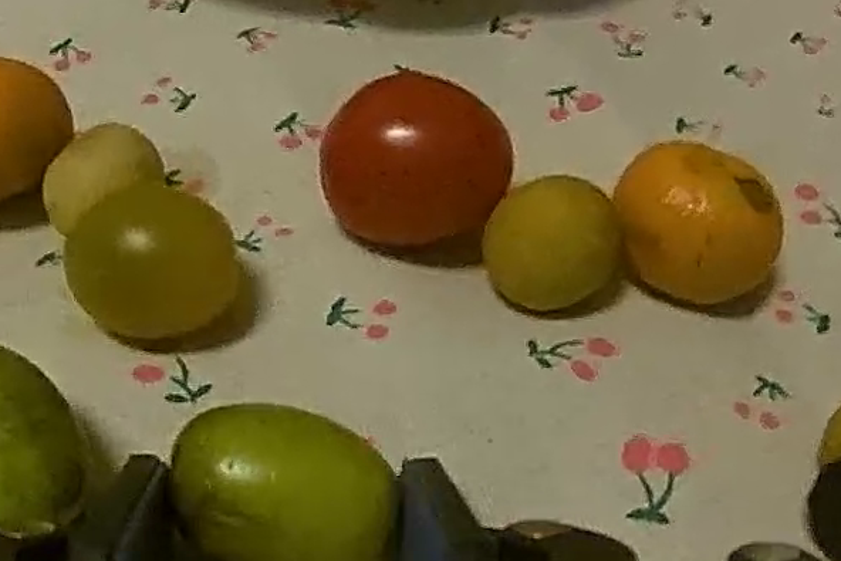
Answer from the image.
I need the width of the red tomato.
3.8 cm.
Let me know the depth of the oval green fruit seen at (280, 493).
14.3 cm.
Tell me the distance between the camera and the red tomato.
20.1 cm.
